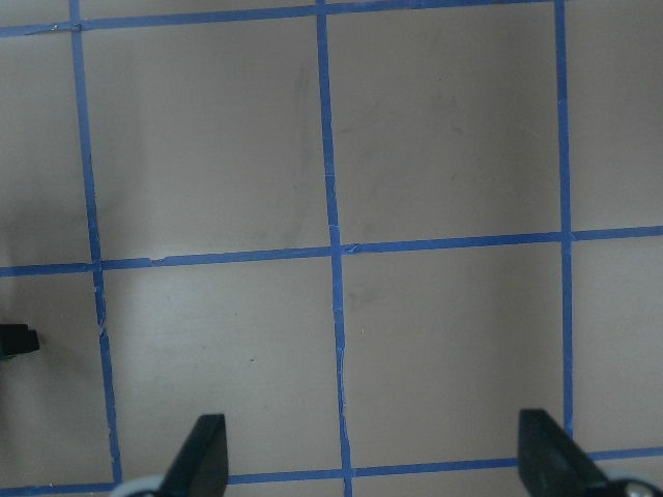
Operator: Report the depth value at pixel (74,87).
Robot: 47.4 centimeters.
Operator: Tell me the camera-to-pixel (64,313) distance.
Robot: 48.9 centimeters.
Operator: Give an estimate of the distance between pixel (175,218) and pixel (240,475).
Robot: 27.6 centimeters.
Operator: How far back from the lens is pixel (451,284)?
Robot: 49.1 centimeters.
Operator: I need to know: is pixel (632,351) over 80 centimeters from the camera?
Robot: No.
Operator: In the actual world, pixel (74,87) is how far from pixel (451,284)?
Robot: 42.5 centimeters.
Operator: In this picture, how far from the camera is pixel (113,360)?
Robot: 49.3 centimeters.
